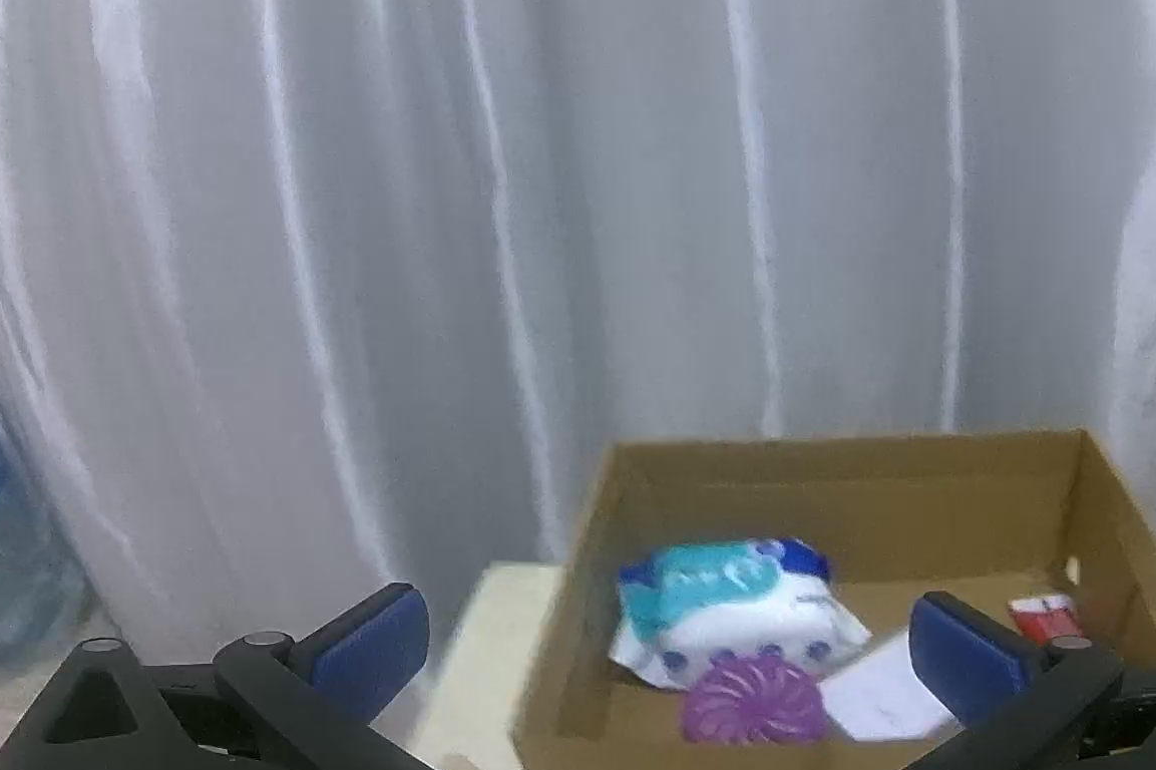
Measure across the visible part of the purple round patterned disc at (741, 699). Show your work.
True size ≈ 6.6 cm
Opposite edges: (682, 701), (822, 698)
Size in the image = √((822 - 682)² + (701 - 698)²) = 140 px
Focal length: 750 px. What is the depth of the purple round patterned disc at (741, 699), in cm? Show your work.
Depth = focal length · true size / size in the image = 750 · 6.6 / 140 = 35.4 cm
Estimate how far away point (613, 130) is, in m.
0.479
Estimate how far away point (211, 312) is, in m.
0.488
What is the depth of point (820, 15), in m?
0.445
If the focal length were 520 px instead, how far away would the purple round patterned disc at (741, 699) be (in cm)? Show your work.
Depth = focal length · true size / size in the image = 520 · 6.6 / 140 = 24.5 cm
